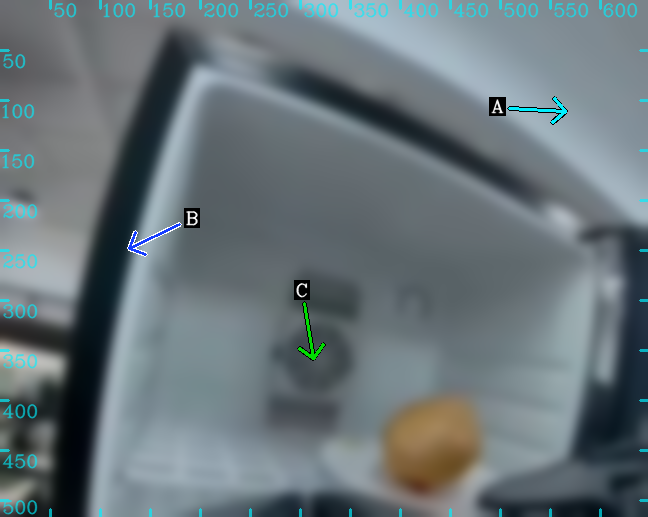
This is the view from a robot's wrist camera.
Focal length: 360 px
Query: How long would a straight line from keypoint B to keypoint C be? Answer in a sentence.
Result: Measured in 3D, the distance from keypoint B to keypoint C is 28.6 cm.
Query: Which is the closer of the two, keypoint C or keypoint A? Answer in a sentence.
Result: Weighing keypoint C against keypoint A for camera distance, the nearer is keypoint C.
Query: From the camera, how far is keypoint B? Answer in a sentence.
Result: The distance from the camera to keypoint B comes out to 16.7 cm.
